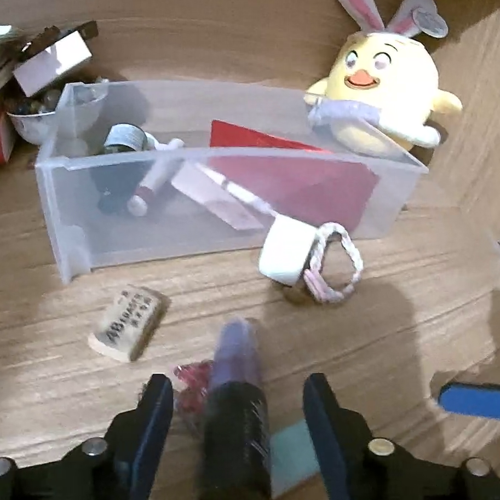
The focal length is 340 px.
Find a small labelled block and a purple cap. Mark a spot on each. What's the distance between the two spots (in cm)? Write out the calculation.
Small labelled block: pixel (122, 332), depth ≈ 15.6 cm
Purple cap: pixel (237, 362), depth ≈ 13.6 cm
Offset across the image ≈ 5.7 cm
Depth offset = 15.6 − 13.6 = 2.0 cm
Total distance = √(offset across the image² + depth offset²) = √(5.7² + 2.0²) = 6.0 cm
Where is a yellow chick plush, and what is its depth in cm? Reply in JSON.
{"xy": [383, 70], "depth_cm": 30.1}
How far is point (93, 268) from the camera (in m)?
0.189
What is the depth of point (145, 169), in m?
0.150
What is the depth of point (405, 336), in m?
0.201
